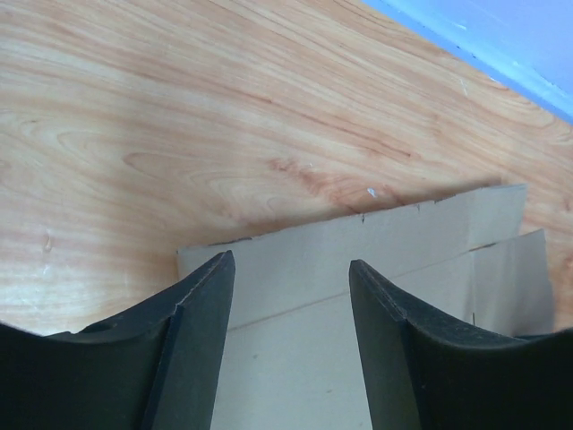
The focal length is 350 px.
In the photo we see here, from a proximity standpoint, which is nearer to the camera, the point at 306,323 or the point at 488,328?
the point at 306,323

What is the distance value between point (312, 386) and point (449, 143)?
227mm

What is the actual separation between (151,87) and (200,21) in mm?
49

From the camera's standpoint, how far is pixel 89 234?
0.181m

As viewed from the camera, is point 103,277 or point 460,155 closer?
point 103,277

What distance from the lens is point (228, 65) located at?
209 millimetres

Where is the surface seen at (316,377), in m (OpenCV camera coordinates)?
(0.018, 0.115, 0.252)

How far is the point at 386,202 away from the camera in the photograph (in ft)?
0.892

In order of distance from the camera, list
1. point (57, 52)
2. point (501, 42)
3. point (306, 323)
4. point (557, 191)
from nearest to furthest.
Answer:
point (57, 52) → point (306, 323) → point (501, 42) → point (557, 191)

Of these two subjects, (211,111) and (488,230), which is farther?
(488,230)

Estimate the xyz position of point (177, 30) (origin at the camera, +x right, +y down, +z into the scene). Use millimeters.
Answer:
(-64, -105, 194)

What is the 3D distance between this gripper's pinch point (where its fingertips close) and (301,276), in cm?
9.5

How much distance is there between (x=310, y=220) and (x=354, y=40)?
13.3 centimetres

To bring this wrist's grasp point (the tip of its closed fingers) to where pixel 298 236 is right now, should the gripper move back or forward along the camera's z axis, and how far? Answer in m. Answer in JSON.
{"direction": "forward", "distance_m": 0.089}

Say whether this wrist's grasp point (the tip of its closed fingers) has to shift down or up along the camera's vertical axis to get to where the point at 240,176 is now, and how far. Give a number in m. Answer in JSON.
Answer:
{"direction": "up", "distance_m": 0.045}

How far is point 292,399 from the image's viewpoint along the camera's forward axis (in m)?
0.244

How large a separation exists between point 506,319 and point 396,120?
0.794ft

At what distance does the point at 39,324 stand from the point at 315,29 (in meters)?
0.238

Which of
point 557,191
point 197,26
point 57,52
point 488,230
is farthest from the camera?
point 557,191

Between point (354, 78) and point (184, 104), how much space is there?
0.124 m

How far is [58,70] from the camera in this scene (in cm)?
17.0

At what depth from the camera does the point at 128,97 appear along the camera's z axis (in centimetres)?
18.5

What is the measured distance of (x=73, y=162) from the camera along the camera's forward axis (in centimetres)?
17.6

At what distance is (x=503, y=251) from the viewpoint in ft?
1.134

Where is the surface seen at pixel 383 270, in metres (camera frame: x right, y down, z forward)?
(0.072, 0.041, 0.277)

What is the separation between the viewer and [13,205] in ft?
0.544

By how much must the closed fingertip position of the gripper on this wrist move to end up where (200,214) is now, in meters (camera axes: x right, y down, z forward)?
(-0.054, -0.021, 0.058)
